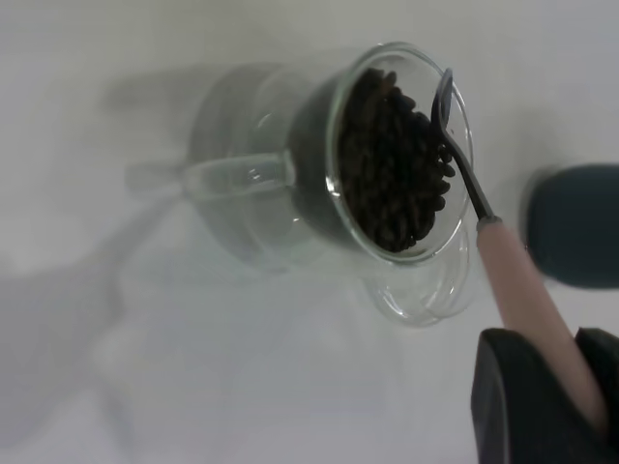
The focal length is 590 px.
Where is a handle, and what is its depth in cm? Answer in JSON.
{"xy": [248, 174], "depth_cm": 28.8}
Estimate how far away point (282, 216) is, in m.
0.30
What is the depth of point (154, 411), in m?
0.26
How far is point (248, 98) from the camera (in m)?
0.29
